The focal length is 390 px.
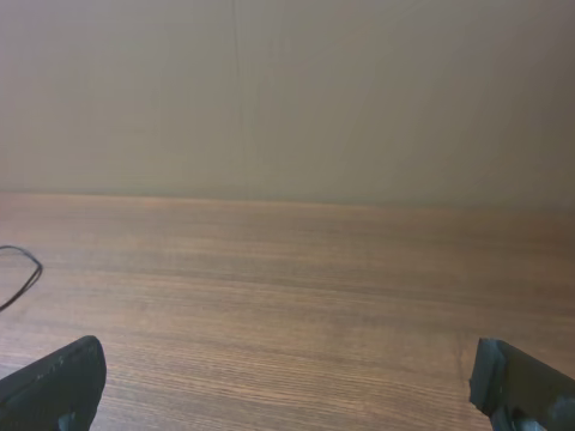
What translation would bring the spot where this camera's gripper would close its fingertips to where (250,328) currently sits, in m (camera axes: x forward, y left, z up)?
(0.284, 0.037, -0.076)

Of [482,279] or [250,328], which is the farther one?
[482,279]

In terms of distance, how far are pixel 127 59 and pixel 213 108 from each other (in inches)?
6.15

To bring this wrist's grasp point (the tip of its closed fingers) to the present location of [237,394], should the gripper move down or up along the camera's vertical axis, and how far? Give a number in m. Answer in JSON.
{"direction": "down", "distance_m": 0.108}

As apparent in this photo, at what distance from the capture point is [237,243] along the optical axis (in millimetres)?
533

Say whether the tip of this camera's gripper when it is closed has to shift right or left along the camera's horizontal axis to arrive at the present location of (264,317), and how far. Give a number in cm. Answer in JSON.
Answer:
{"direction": "left", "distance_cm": 2.5}

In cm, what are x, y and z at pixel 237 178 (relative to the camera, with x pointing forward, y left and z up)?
(66.9, 8.5, 6.3)

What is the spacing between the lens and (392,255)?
48.2 cm

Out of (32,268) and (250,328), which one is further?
(32,268)

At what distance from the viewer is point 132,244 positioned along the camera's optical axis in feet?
1.790

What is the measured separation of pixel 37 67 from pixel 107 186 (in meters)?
0.224

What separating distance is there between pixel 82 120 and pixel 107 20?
6.97 inches

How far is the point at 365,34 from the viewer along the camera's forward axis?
53.3cm

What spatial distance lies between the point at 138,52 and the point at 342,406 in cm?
58.0

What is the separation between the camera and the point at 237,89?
0.603 meters

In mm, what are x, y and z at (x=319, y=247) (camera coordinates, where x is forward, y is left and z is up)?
(510, -42, -42)

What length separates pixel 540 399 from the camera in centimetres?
7.1

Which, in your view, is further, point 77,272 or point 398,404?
point 77,272

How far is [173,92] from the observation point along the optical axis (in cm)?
62.6

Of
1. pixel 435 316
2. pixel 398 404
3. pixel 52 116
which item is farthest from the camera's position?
pixel 52 116

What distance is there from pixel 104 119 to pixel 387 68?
1.558 feet

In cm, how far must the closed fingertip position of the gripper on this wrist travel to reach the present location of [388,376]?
25.6

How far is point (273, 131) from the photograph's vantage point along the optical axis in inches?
24.39

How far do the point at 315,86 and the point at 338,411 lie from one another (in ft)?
1.457

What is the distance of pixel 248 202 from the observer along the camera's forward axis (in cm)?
65.6

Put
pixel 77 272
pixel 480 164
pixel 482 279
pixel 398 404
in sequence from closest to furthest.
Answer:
pixel 398 404 < pixel 482 279 < pixel 77 272 < pixel 480 164

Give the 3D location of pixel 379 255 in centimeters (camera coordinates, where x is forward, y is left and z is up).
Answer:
(48.4, -11.5, -5.0)
